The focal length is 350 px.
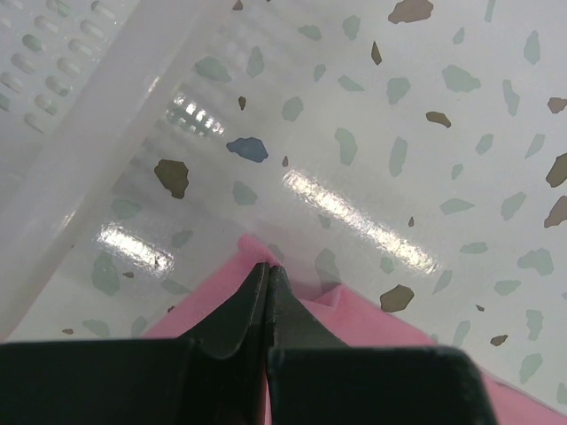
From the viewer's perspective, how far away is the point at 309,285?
178 mm

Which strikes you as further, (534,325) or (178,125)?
(534,325)

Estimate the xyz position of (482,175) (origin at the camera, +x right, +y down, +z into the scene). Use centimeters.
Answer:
(10.1, -2.1, 17.9)

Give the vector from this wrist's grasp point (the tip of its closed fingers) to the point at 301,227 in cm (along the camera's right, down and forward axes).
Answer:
(1.4, -1.8, 2.6)

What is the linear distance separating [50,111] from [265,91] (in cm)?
9.8

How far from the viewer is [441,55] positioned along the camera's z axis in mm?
169

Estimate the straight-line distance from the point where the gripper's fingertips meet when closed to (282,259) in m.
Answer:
0.028

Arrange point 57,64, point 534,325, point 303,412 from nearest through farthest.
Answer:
point 303,412
point 57,64
point 534,325

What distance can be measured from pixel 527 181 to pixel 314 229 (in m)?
0.117

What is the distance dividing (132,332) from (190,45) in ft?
0.466

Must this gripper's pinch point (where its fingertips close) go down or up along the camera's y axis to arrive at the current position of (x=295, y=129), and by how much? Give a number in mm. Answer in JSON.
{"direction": "up", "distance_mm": 66}

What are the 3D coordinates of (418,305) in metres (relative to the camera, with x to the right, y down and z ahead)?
(0.070, 0.049, 0.186)

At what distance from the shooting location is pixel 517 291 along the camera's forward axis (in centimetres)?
19.0

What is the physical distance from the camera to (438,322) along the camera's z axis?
0.188m

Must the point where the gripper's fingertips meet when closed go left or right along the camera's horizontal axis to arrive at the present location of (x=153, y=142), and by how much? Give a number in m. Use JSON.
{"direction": "left", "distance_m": 0.056}

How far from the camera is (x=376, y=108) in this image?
17.0 cm

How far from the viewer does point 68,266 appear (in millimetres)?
166

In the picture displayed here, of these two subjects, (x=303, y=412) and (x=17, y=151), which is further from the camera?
(x=17, y=151)

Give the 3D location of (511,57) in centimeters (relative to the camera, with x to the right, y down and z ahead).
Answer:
(11.3, -8.0, 17.3)

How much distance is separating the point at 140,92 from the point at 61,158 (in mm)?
47

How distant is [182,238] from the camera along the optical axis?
0.169 m

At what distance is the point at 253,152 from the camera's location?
0.167 meters

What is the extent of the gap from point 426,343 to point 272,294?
12.3 centimetres

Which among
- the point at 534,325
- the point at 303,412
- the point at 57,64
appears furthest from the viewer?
the point at 534,325

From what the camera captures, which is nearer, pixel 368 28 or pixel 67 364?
pixel 67 364

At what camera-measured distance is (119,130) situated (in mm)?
159

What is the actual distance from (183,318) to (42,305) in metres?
0.068
